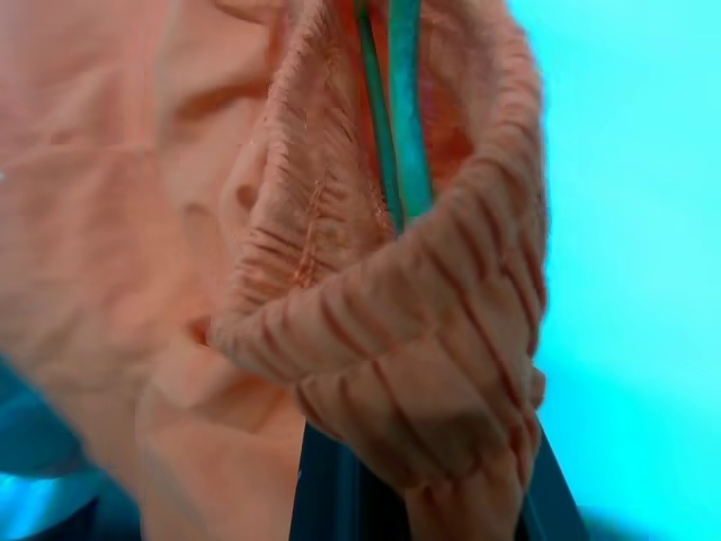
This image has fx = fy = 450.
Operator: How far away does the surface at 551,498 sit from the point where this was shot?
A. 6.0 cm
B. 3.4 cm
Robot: A
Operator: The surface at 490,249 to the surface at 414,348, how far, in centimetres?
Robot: 2.0 cm
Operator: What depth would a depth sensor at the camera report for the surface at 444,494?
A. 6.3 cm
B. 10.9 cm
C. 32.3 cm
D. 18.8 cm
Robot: A
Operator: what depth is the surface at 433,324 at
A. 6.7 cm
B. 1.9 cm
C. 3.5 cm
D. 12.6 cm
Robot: A
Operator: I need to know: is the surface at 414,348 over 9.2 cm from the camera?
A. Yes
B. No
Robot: B
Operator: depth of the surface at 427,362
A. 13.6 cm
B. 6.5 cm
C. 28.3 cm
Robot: B
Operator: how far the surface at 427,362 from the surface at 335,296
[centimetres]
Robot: 1.7 cm
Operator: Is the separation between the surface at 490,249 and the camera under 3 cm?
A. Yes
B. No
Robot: B
